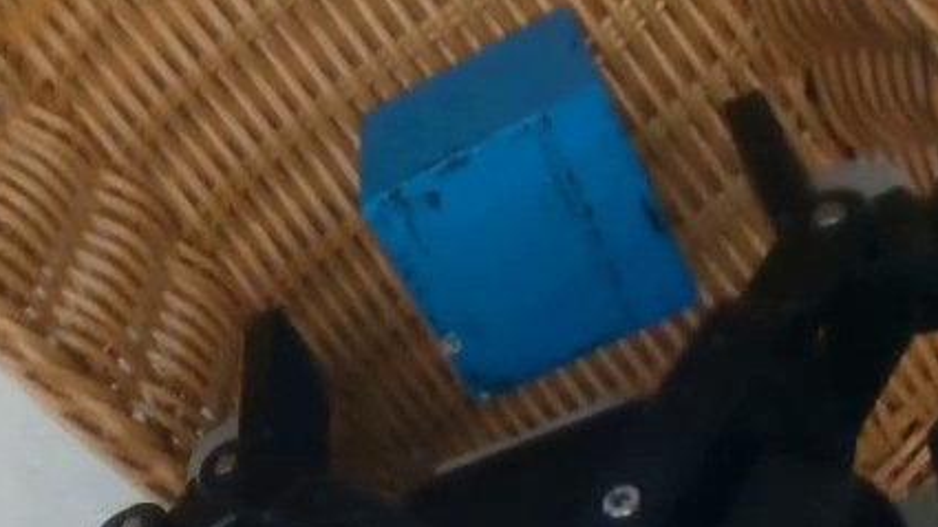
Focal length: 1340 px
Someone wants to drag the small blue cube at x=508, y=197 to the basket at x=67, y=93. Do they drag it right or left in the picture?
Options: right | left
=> left
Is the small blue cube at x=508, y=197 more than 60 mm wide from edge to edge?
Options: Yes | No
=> No
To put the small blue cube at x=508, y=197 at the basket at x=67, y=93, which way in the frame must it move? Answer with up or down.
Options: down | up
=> up
